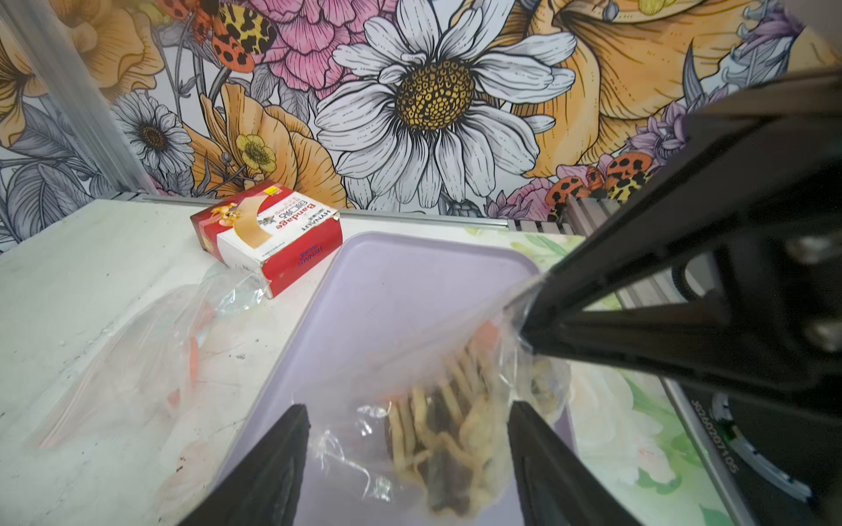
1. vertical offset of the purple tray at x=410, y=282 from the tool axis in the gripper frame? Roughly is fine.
Go 8 centimeters down.
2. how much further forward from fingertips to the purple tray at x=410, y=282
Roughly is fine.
The purple tray at x=410, y=282: 21 centimeters.
